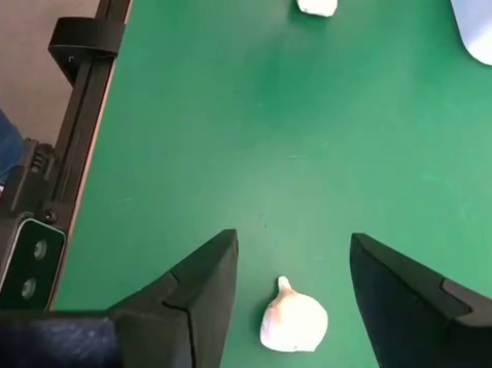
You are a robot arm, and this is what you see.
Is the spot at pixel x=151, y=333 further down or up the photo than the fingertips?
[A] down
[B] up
A
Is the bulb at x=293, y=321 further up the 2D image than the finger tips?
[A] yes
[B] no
B
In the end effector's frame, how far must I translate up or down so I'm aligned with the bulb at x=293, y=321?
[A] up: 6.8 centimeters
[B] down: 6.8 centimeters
B
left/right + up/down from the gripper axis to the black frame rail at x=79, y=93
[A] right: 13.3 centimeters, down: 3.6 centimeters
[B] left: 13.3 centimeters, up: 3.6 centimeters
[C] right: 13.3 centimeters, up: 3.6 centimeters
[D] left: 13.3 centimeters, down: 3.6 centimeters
B
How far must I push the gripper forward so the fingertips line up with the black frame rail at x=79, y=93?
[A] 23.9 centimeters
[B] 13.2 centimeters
B
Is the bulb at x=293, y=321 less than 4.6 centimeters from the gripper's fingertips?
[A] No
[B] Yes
A
